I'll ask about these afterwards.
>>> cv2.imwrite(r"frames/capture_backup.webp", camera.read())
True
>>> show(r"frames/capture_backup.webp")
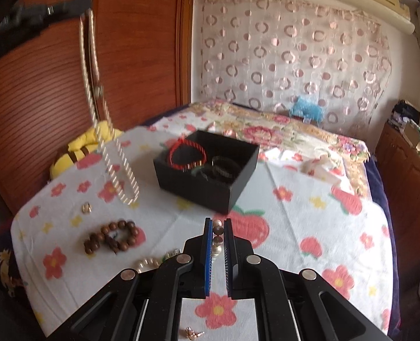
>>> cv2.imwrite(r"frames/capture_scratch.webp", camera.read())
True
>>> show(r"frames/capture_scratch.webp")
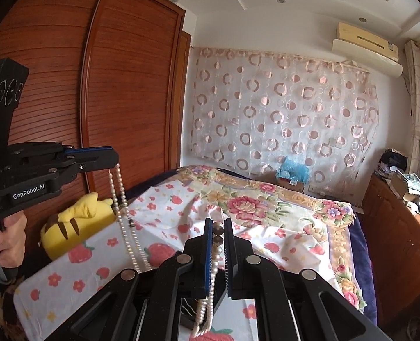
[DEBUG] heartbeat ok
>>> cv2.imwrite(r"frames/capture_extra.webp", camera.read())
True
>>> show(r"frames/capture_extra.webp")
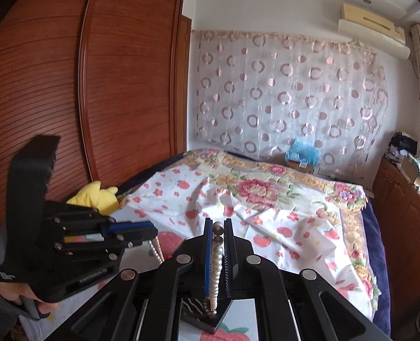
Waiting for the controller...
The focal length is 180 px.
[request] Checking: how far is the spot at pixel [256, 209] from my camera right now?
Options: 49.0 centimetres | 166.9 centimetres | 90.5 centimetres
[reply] 90.5 centimetres
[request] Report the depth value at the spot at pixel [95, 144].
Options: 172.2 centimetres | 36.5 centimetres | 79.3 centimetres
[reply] 79.3 centimetres
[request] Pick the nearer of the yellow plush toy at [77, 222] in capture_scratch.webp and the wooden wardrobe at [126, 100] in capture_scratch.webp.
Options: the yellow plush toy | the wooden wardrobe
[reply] the yellow plush toy
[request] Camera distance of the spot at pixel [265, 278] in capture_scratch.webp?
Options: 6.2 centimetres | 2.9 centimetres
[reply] 6.2 centimetres
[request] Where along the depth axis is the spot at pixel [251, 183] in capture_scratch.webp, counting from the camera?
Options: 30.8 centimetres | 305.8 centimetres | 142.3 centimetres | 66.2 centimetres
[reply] 142.3 centimetres
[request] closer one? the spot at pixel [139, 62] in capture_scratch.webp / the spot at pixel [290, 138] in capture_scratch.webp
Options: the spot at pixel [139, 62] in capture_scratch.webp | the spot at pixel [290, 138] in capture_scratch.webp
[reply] the spot at pixel [139, 62] in capture_scratch.webp
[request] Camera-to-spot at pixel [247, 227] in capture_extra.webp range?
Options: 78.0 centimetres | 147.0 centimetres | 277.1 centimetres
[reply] 78.0 centimetres
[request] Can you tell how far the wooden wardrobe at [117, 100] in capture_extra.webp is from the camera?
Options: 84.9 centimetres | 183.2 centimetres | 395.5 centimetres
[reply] 84.9 centimetres
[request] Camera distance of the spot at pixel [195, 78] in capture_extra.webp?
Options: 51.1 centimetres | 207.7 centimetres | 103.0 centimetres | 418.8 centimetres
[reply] 207.7 centimetres
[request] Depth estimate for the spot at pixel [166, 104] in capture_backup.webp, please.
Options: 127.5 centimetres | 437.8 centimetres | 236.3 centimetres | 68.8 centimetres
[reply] 127.5 centimetres
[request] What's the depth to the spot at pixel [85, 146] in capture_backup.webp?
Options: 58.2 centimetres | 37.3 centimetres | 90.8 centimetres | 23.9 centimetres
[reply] 58.2 centimetres
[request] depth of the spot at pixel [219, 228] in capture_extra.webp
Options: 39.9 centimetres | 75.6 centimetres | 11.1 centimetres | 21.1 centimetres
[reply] 11.1 centimetres
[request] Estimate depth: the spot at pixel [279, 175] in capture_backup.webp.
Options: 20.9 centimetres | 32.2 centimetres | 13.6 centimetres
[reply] 32.2 centimetres
